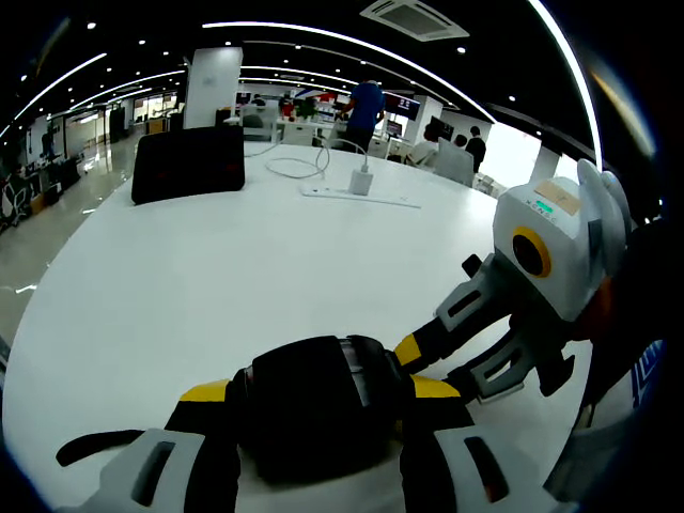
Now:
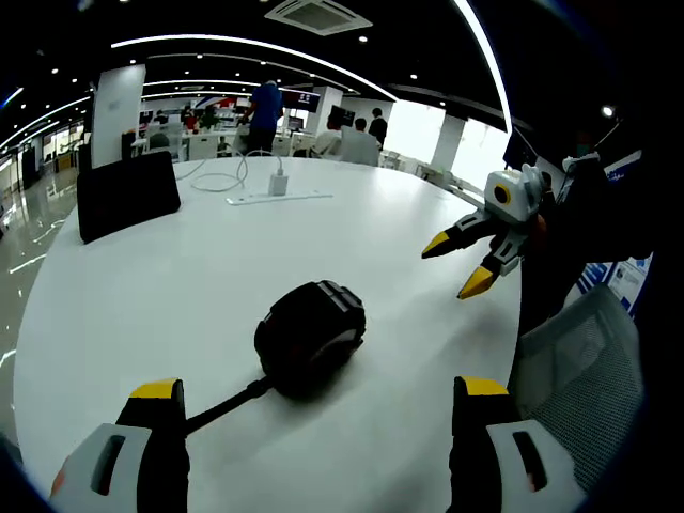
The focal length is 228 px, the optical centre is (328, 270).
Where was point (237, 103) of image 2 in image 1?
[338, 99]
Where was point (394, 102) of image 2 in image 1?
[493, 123]
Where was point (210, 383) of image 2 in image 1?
hidden
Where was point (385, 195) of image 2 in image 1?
[474, 219]
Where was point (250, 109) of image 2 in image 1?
[348, 106]
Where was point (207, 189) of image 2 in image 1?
[281, 173]
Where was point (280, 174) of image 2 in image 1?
[364, 171]
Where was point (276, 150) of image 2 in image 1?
[371, 151]
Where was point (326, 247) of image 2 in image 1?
[396, 265]
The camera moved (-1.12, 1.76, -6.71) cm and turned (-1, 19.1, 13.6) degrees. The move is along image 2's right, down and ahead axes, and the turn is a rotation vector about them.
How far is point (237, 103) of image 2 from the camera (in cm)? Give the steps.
Same point in image 1: (338, 99)
Lens distortion: too large to triangulate
Depth: about 472.9 cm
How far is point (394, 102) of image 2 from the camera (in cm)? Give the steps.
Same point in image 1: (493, 123)
Lens distortion: too large to triangulate
Depth: about 495.5 cm
